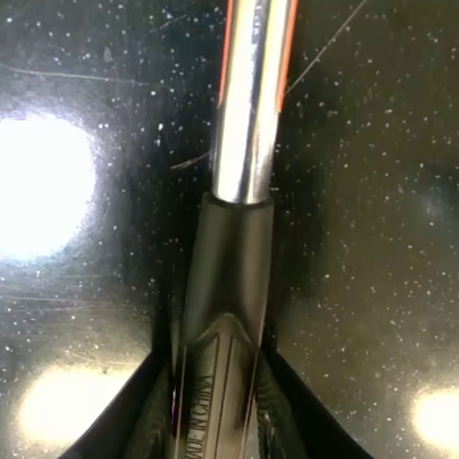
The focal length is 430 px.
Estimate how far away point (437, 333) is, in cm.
9.4
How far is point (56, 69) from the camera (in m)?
0.074
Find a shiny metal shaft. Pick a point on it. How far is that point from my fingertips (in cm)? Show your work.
Where the fingertips would meet: pixel (214, 357), depth ≈ 9.9 cm
Shiny metal shaft: pixel (261, 13), depth ≈ 6.7 cm
Forward = object depth - fingertip depth = 6.7 - 9.9 = -3.2 cm
Right of the fingertips ≈ 0.7 cm
Down from the fingertips ≈ -6.3 cm
Total distance = √(forward² + right² + down²) = √((-3.2)² + 0.7² + (-6.3)²) = 7.1 cm
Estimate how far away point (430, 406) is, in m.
0.101
